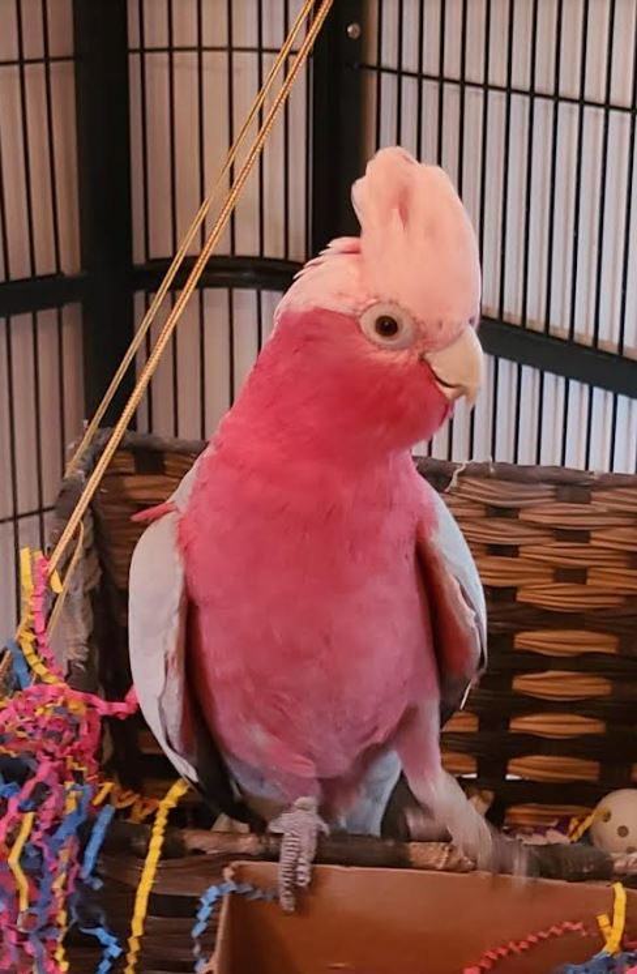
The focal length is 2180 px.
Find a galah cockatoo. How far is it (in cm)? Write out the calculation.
Location: (328, 545)
Edge pixels: (286, 905), (396, 148)
Size in the image = sqrt((396 - 286)**2 + (905 - 148)**2) = 765 px
Physical size ~ 29.1 cm
Depth = focal length * physical size / size in the image = 2180 * 29.1 / 765 = 82.9 cm
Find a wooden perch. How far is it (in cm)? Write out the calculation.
Location: (336, 850)
Edge pixels: (105, 850), (633, 866)
Size in the image = sqrt((633 - 105)**2 + (866 - 850)**2) = 528 px
Physical size ~ 18.5 cm
Depth = focal length * physical size / size in the image = 2180 * 18.5 / 528 = 76.4 cm
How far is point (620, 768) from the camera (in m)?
1.134
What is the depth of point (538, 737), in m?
1.132
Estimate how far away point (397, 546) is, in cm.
84.0
